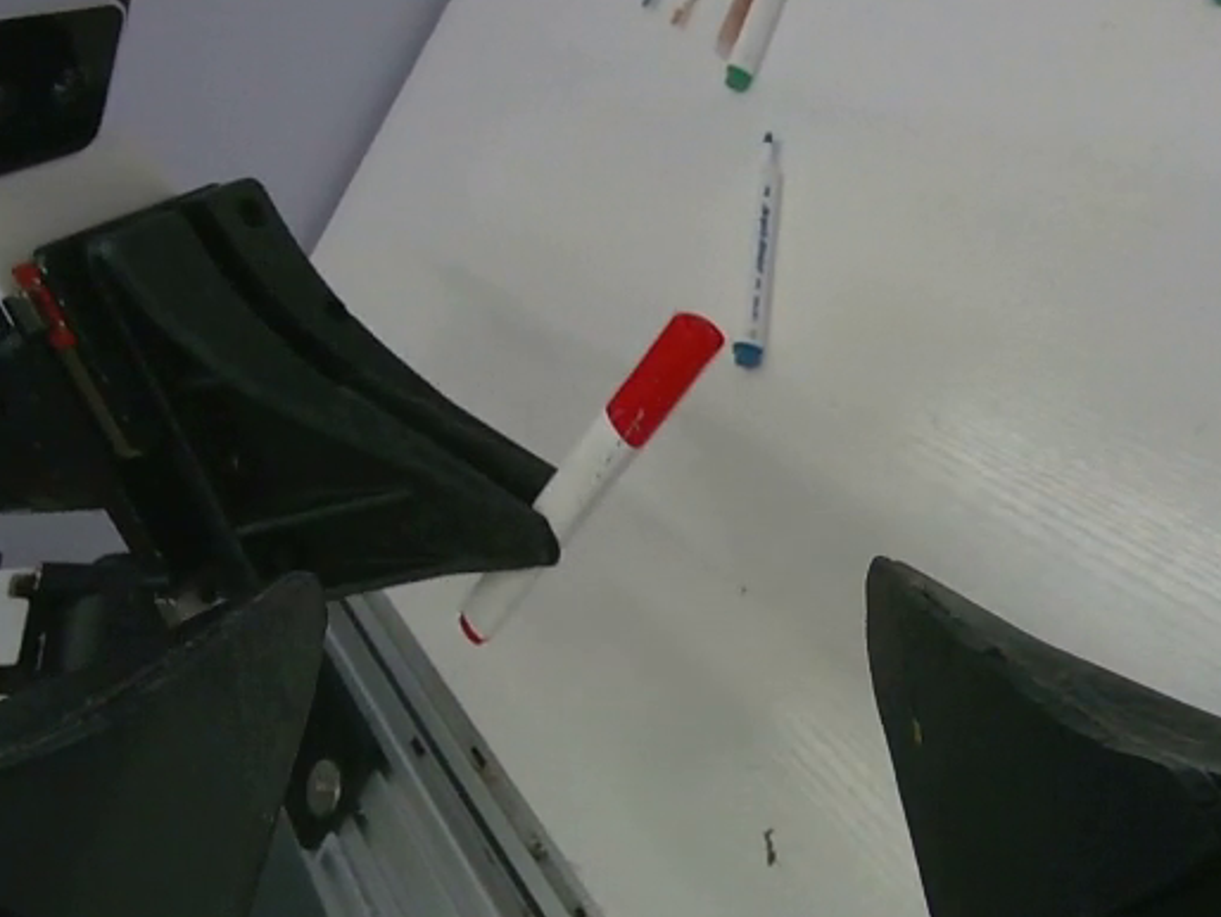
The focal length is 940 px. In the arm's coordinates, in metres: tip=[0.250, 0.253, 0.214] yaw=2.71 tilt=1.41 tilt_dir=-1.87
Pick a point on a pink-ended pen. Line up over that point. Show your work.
Pink-ended pen: at (675, 362)
Where the gripper would land: (1020, 752)
Gap right in the picture ~ 0.000 m
Gap up in the picture ~ 0.056 m
Picture right, in the arm's axes = (cos(yaw), sin(yaw)) = (cos(2.71), sin(2.71)) = (-0.908, 0.418)
Picture up, in the arm's axes = (-sin(yaw), cos(yaw)) = (-0.418, -0.908)
Move = gap right * picture right + gap up * picture up = 0.000 * (-0.908, 0.418) + 0.056 * (-0.418, -0.908) = (-0.023, -0.051) m
New position = tip + move = (0.250, 0.253) + (-0.023, -0.051) = (0.227, 0.202) m
Distance to move = sqrt((-0.023)**2 + (-0.051)**2) = 0.056 m
Lined up before the move (within 0.02 m)? 0.056 >= 0.02, so no
